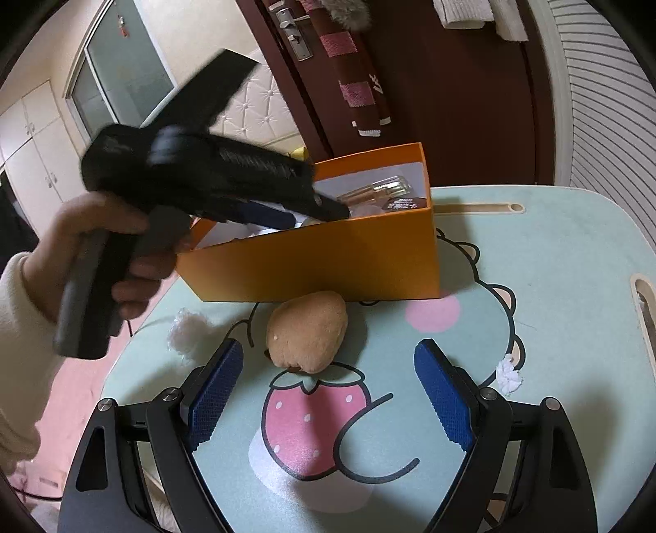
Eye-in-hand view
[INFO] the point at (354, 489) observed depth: 8.7 centimeters
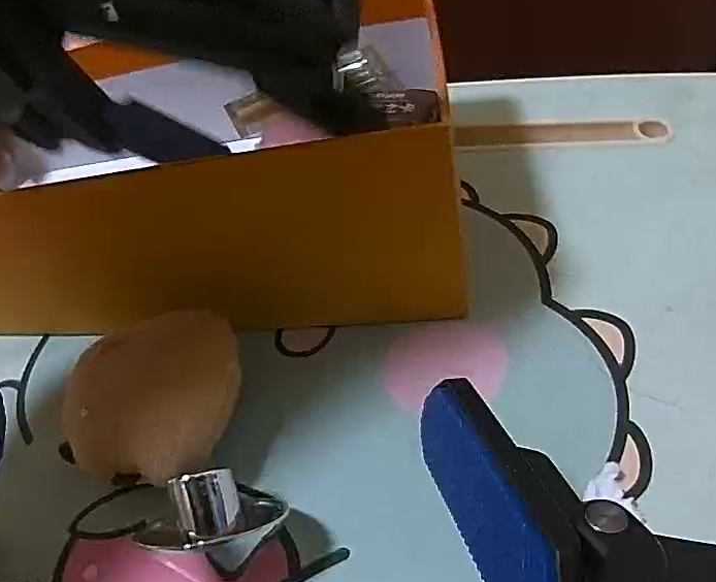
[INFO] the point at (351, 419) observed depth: 17.4 centimeters
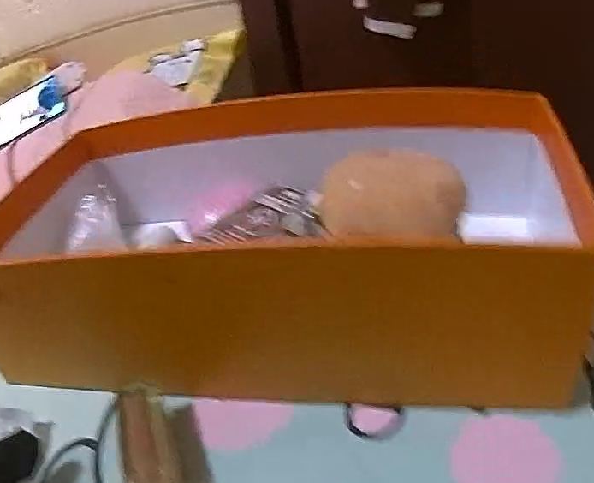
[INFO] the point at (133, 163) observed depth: 27.8 centimeters
